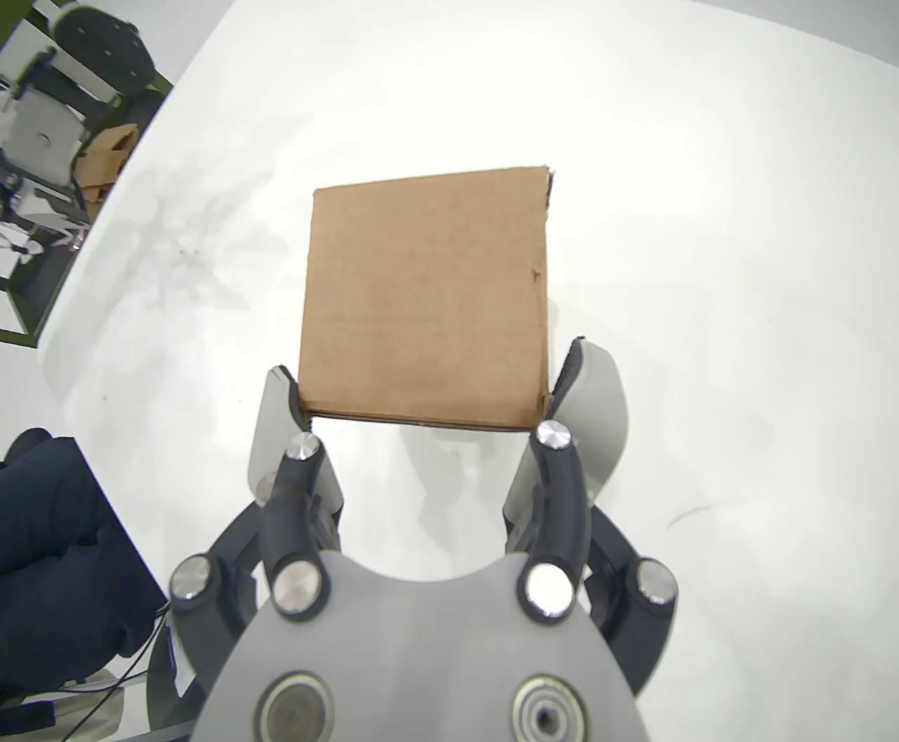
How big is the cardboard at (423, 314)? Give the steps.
Actual size ≈ 7.9 cm
Edges: (423, 423), (425, 177)
Size in the image = √((425 - 423)² + (423 - 177)²) = 246 px
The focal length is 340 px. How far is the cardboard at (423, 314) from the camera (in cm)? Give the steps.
Distance = focal length × actual size / size in the image = 340 × 7.9 / 246 = 10.9 cm
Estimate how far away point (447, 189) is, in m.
0.107
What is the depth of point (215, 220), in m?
0.315
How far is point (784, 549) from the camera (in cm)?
14.4
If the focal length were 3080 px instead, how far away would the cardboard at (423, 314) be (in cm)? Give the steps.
Distance = focal length × actual size / size in the image = 3080 × 7.9 / 246 = 98.9 cm
